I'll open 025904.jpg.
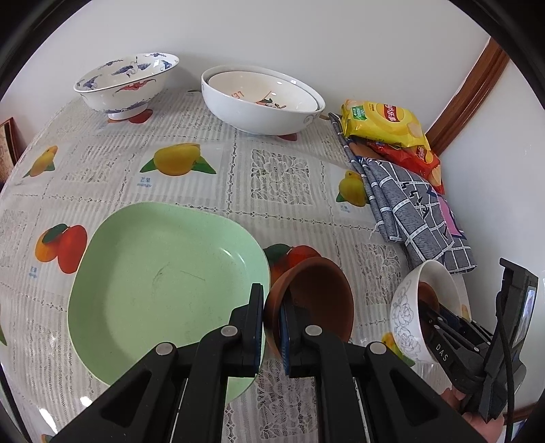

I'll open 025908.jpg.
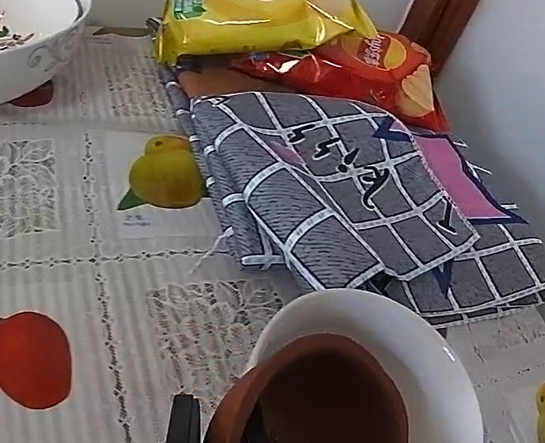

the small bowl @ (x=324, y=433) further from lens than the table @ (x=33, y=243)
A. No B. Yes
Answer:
A
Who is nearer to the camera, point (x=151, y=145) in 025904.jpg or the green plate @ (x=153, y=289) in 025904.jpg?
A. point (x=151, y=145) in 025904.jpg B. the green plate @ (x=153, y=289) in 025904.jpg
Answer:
B
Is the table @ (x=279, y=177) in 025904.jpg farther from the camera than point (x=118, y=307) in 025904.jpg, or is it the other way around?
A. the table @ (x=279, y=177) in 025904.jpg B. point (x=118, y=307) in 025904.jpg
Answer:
A
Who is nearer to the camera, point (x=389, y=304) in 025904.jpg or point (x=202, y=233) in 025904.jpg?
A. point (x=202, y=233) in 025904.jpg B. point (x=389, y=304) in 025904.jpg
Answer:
A
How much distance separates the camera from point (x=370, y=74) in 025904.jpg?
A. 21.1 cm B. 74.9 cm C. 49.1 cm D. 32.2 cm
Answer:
D
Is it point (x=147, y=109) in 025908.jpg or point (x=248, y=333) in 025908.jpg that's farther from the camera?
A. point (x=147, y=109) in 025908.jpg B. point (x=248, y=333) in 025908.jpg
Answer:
A
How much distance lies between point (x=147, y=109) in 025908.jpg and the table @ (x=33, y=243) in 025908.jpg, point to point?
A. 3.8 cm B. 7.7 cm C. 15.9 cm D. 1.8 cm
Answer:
C
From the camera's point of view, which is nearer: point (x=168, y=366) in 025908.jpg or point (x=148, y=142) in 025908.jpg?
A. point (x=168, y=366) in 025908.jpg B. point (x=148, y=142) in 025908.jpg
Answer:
A
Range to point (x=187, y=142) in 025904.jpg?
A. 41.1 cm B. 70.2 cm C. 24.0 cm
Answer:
C
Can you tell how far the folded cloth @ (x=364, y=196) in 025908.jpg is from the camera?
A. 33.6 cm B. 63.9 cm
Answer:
A
